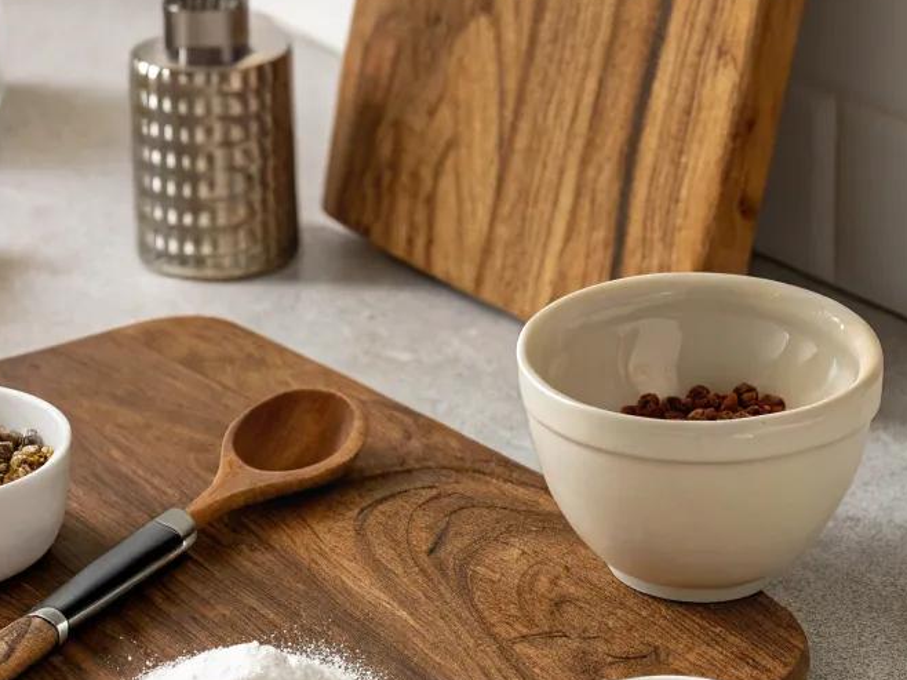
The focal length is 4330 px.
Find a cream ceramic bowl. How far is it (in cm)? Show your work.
Pixel: (696, 469)
Edges: (531, 418), (864, 431)
Apparent size = √((864 − 531)² + (431 − 418)²) = 333 px
True size ≈ 10.2 cm
Distance from the camera = focal length × true size ÷ apparent size = 4330 × 10.2 ÷ 333 = 132.6 cm
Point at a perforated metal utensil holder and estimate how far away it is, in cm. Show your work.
Pixel: (215, 157)
Edges: (215, 280), (255, 18)
Apparent size = √((255 − 215)² + (280 − 18)²) = 265 px
True size ≈ 9.9 cm
Distance from the camera = focal length × true size ÷ apparent size = 4330 × 9.9 ÷ 265 = 161.8 cm
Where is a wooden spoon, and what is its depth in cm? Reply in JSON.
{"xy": [241, 480], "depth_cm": 140.3}
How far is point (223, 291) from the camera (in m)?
1.607
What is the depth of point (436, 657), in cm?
131.8
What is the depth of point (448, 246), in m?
1.595
